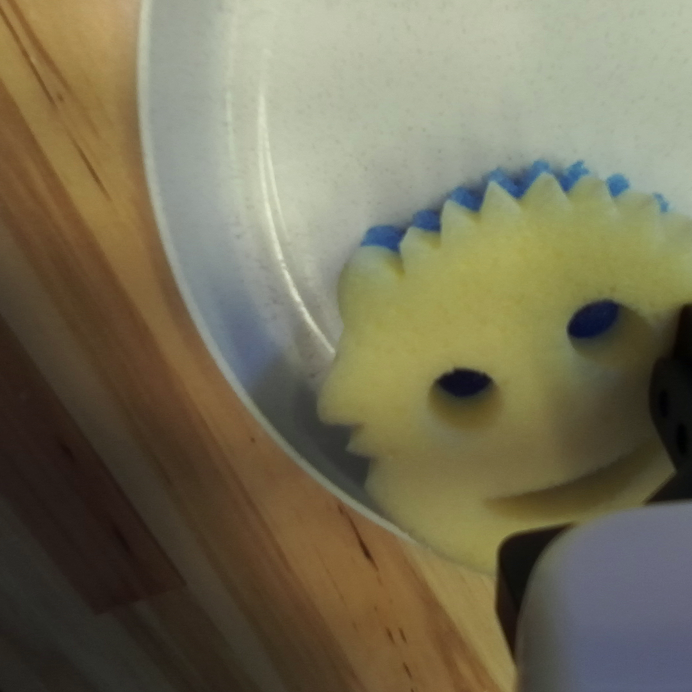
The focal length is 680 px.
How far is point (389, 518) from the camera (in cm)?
18.0
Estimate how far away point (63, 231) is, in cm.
18.2
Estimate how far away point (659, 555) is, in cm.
7.3
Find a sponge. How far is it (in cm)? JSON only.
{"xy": [511, 284], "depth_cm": 15.1}
